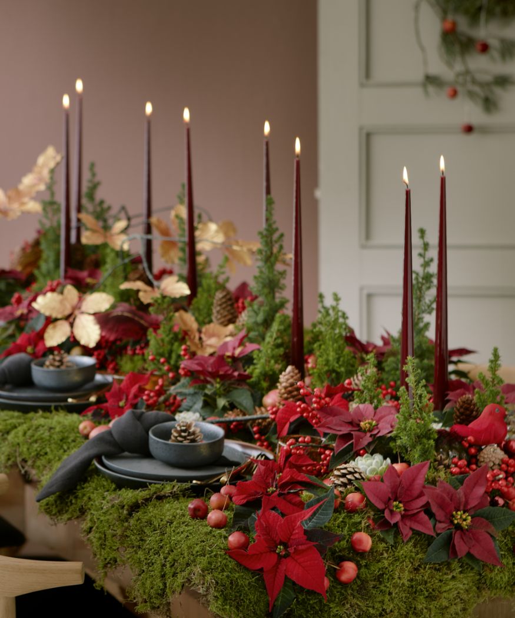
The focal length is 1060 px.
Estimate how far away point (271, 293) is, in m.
2.09
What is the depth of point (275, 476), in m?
1.48
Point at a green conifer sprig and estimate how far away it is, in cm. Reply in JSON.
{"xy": [268, 279], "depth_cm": 208.1}
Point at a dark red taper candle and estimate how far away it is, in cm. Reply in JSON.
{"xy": [442, 305], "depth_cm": 165.6}
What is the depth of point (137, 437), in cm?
168.4
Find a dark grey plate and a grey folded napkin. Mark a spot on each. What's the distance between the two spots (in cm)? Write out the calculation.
Dark grey plate: at (169, 472), depth ≈ 161.8 cm
Grey folded napkin: at (105, 445), depth ≈ 167.3 cm
Difference in the image plane ≈ 11.1 cm
Depth difference = 167.3 - 161.8 = 5.5 cm
Straight-line distance = √(difference in the image plane² + depth difference²) = √(11.1² + 5.5²) = 12.4 cm
